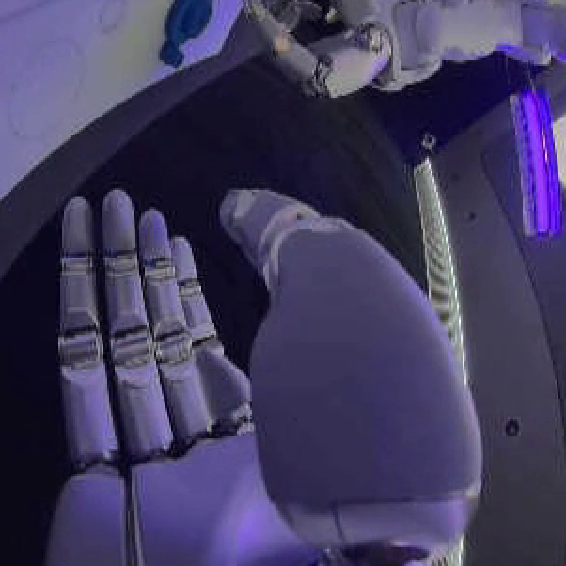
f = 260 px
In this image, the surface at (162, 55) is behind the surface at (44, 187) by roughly 3.7 centimetres.
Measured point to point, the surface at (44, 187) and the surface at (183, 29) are 18.5 centimetres apart.
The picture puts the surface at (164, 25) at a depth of 17.5 centimetres.
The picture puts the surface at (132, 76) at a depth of 18.8 centimetres.
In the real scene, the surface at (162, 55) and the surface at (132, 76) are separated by 3.9 centimetres, point to point.
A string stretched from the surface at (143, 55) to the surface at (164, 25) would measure 3.1 centimetres.
